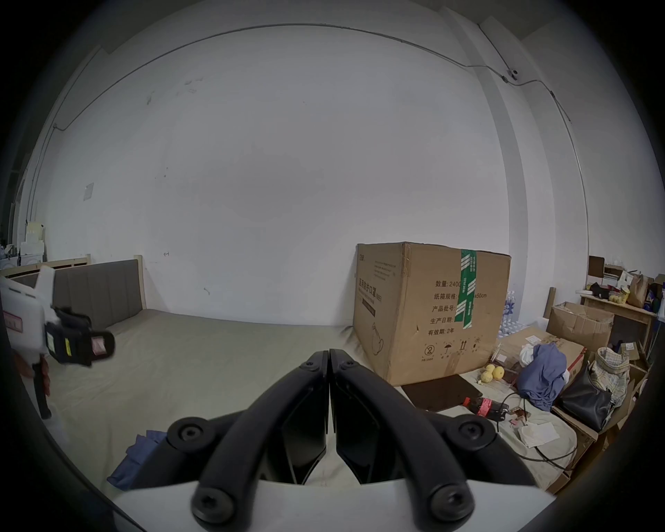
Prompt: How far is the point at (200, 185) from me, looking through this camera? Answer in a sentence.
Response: Its depth is about 1.00m.

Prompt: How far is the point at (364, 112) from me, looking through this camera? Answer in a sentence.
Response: Its depth is about 1.06m.

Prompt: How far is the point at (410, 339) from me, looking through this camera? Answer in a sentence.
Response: Its depth is about 0.58m.

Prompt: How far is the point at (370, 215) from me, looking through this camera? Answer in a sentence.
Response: Its depth is about 1.14m.

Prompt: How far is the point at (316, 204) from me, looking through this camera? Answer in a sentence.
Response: Its depth is about 1.10m.

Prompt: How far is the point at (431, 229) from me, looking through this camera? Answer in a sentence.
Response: Its depth is about 1.19m.

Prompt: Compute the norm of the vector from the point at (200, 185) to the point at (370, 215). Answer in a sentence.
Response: It comes to 1.10m.

